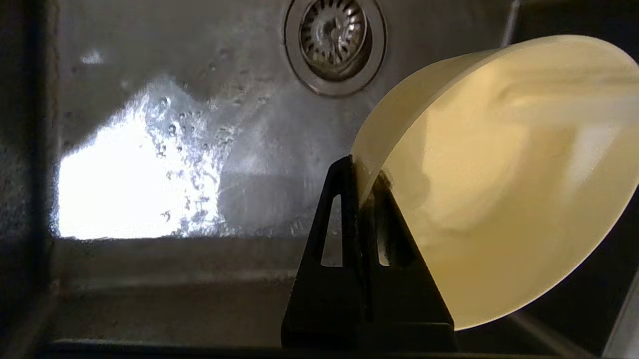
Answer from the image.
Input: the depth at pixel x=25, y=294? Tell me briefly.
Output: Measured from the camera, pixel x=25, y=294 is 9.9 inches away.
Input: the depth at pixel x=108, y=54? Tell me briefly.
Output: Measured from the camera, pixel x=108, y=54 is 10.0 inches away.
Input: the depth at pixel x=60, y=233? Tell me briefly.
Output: Measured from the camera, pixel x=60, y=233 is 10.6 inches away.
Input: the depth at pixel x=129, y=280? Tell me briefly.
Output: Measured from the camera, pixel x=129, y=280 is 11.9 inches away.
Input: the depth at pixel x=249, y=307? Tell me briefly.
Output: Measured from the camera, pixel x=249, y=307 is 12.4 inches away.
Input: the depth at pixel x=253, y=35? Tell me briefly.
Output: Measured from the camera, pixel x=253, y=35 is 11.6 inches away.
